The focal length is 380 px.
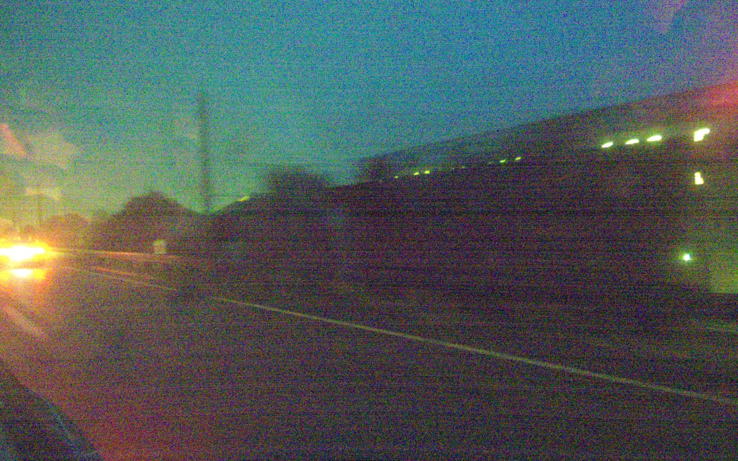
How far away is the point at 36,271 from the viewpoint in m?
17.8

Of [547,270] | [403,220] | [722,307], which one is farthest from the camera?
[403,220]

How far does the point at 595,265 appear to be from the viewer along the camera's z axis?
5322mm

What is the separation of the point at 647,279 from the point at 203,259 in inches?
438

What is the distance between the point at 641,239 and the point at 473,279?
7.29 feet

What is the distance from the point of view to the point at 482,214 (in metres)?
6.36

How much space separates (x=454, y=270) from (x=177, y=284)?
32.0ft

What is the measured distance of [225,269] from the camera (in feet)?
35.6

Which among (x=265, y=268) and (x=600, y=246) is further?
(x=265, y=268)

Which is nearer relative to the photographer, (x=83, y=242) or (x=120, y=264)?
(x=120, y=264)

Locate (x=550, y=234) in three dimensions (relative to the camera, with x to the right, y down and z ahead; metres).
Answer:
(2.79, 0.07, 5.72)

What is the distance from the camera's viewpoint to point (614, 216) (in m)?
5.11

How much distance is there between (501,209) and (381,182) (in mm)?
2555

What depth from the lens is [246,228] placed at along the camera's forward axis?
10982 mm

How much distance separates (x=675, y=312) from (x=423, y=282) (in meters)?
3.36

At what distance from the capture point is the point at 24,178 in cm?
350

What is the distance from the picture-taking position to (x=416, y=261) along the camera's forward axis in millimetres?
7204

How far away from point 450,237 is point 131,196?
18.2 meters

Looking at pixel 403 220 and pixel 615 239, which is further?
pixel 403 220

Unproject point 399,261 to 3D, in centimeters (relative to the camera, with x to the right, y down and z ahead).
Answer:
(70, 61, 744)

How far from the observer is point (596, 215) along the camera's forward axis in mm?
5331

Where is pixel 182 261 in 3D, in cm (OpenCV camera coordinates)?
(-606, 105, 1284)

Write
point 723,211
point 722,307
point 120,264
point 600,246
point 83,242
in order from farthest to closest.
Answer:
point 83,242 → point 120,264 → point 600,246 → point 723,211 → point 722,307
